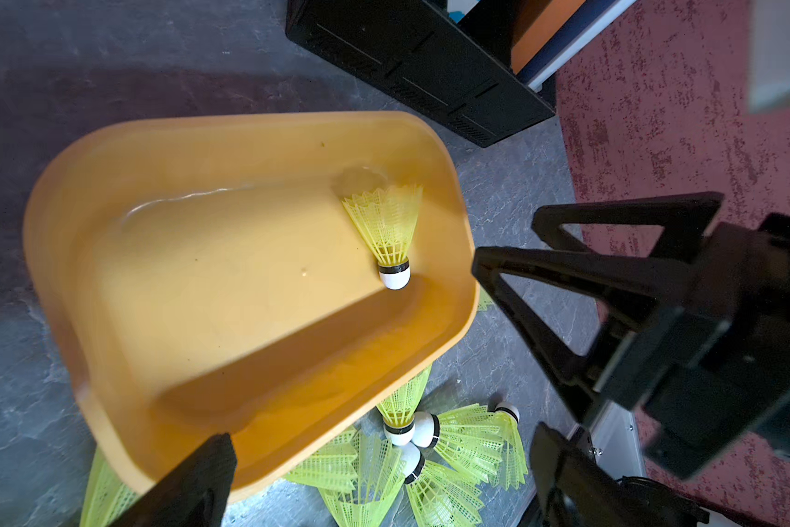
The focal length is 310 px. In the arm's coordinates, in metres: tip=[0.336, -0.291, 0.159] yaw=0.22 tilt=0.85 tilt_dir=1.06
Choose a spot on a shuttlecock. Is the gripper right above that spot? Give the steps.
Shuttlecock: pixel (382, 211)
Where the gripper would land: (254, 375)
Error right in the picture ≈ 0.073 m
Error up in the picture ≈ 0.107 m
Picture right, in the arm's axes = (cos(yaw), sin(yaw)) = (cos(0.22), sin(0.22)) = (0.976, 0.218)
Picture up, in the arm's axes = (-sin(yaw), cos(yaw)) = (-0.218, 0.976)
Move = error right * picture right + error up * picture up = 0.073 * (0.976, 0.218) + 0.107 * (-0.218, 0.976) = (0.048, 0.120) m
Target = tip + move = (0.336, -0.291) + (0.048, 0.120) = (0.384, -0.171) m
Length of the move = sqrt(0.048^2 + 0.120^2) = 0.129 m
Lined up (within 0.02 m)? 0.129 >= 0.02, so no
